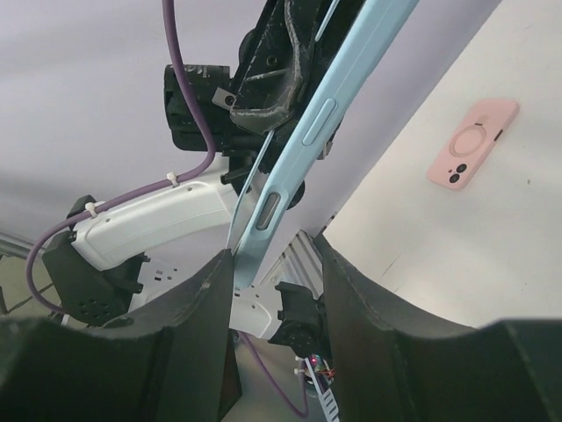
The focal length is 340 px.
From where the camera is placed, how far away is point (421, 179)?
57.9 centimetres

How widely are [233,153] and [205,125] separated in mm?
38

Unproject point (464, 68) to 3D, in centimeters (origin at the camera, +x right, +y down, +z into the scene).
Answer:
(33.0, -26.6, 61.3)

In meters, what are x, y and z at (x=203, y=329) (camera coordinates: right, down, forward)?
(-0.021, 0.030, 0.090)

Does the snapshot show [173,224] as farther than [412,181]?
No

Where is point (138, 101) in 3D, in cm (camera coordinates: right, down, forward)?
(-25.3, -20.0, 59.9)

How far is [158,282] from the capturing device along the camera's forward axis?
414 mm

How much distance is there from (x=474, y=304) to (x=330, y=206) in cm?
43.9

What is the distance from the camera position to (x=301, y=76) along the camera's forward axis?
136 millimetres

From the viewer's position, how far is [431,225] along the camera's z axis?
521 millimetres

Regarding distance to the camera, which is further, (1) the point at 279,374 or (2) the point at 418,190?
(1) the point at 279,374

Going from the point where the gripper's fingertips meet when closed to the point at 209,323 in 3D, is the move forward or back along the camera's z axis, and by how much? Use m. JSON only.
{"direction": "back", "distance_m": 0.052}

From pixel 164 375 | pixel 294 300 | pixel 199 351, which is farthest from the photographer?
pixel 294 300

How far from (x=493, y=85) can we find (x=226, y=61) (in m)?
0.447

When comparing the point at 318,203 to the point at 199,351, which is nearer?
the point at 199,351

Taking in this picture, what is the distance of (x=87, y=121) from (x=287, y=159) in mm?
606

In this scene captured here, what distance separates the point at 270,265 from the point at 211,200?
21.46 inches

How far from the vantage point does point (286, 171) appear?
0.401 ft

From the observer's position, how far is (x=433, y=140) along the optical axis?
596mm

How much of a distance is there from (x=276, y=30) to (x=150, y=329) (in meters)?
0.170

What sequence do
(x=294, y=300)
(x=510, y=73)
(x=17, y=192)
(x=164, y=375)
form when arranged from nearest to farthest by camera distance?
(x=164, y=375) < (x=294, y=300) < (x=510, y=73) < (x=17, y=192)

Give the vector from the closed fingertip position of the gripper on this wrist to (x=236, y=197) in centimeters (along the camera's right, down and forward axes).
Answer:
(-4.2, -3.5, 18.3)

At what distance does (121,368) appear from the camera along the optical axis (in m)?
0.050

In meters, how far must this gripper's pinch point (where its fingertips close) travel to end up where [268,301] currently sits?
0.329

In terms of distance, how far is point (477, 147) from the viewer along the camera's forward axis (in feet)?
1.649

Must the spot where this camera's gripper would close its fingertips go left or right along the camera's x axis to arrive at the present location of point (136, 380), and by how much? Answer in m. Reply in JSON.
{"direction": "left", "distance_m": 0.022}

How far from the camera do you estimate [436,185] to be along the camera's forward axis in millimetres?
544
